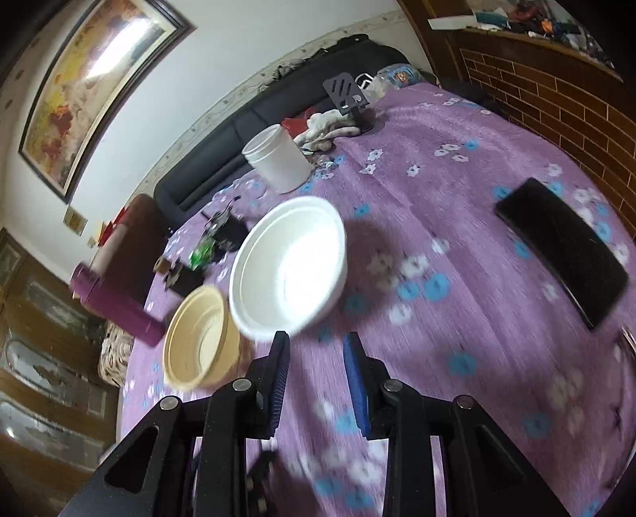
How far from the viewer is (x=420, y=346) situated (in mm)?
183

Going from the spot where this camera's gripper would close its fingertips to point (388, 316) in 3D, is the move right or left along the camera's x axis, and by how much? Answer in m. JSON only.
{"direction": "right", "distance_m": 0.067}

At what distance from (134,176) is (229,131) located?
3.215ft

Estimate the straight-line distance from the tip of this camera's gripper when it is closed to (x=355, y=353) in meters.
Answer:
0.03

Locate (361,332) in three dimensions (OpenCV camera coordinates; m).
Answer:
(0.044, 0.054, 0.220)

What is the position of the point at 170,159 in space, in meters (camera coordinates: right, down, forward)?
(-1.072, -0.860, 1.445)

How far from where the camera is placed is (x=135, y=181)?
1492 mm

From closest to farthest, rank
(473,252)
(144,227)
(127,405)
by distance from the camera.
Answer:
(473,252)
(127,405)
(144,227)

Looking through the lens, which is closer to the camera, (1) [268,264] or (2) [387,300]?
(2) [387,300]

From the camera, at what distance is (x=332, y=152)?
0.42m

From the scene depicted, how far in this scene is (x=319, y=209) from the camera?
242mm

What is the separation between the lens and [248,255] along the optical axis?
0.955ft

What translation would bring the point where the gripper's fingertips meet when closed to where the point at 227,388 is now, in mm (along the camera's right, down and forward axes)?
(-31, 3, -54)

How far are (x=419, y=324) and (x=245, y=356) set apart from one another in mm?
199

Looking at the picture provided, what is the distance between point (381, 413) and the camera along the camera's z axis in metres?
0.07

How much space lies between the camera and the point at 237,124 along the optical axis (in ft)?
3.92

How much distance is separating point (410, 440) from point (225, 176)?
5.152 ft

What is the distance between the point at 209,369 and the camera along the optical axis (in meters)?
0.23

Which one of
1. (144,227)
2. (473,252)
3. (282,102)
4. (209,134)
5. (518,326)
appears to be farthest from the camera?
(144,227)

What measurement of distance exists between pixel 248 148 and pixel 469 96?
0.94 m

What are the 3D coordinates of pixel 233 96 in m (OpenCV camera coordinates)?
(-0.518, -1.151, 1.211)

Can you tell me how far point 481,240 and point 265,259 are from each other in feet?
0.79

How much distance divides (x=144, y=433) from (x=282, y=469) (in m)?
0.19

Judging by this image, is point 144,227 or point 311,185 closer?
point 311,185

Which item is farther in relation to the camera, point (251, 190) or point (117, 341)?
point (117, 341)

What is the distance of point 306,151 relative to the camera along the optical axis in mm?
475

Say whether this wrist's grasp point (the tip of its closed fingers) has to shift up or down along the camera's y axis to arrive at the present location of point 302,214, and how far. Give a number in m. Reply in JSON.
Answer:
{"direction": "up", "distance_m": 0.103}
